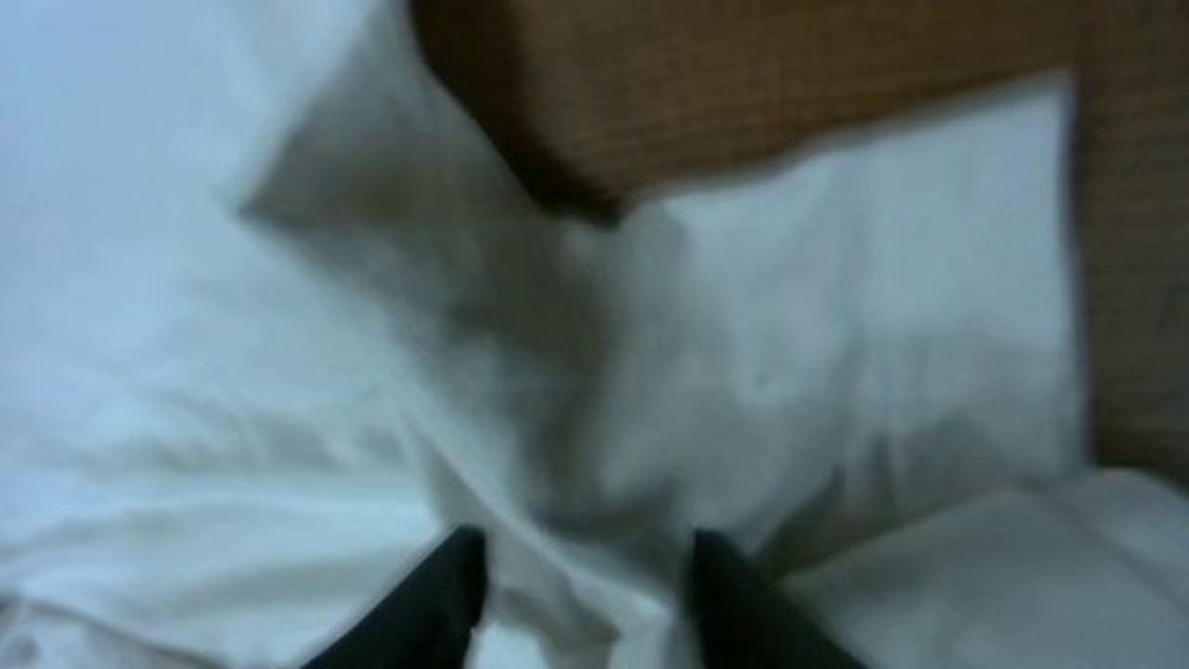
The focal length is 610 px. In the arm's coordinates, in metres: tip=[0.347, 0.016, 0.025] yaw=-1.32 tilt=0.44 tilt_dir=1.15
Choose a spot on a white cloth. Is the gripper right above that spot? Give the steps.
White cloth: at (223, 335)
Going straight down, the gripper lands at: (651, 466)
Offset right in the picture: about -0.125 m
Offset up in the picture: about 0.022 m
Picture right, in the arm's axes = (cos(yaw), sin(yaw)) = (cos(-1.32), sin(-1.32)) = (0.248, -0.969)
Picture up, in the arm's axes = (-sin(yaw), cos(yaw)) = (0.969, 0.248)
Move = offset right * picture right + offset up * picture up = -0.125 * (0.248, -0.969) + 0.022 * (0.969, 0.248) = (-0.010, 0.127) m
Goal = tip + move = (0.347, 0.016) + (-0.010, 0.127) = (0.337, 0.143) m
Distance to move = sqrt((-0.010)^2 + 0.127^2) = 0.127 m
Lined up (within 0.02 m)? 0.127 >= 0.02, so no
